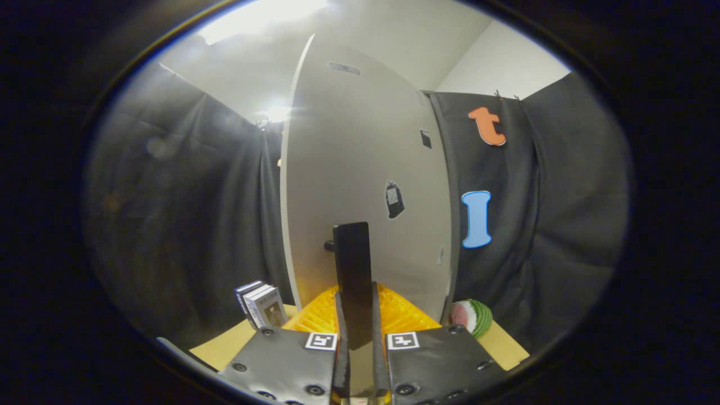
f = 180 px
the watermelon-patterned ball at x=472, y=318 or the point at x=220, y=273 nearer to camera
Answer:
The watermelon-patterned ball at x=472, y=318.
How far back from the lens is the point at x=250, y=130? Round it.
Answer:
~98 cm.
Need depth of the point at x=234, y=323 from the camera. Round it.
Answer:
~56 cm.
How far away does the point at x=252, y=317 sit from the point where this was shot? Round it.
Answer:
~49 cm.
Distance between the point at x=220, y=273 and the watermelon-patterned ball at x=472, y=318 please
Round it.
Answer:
~111 cm.
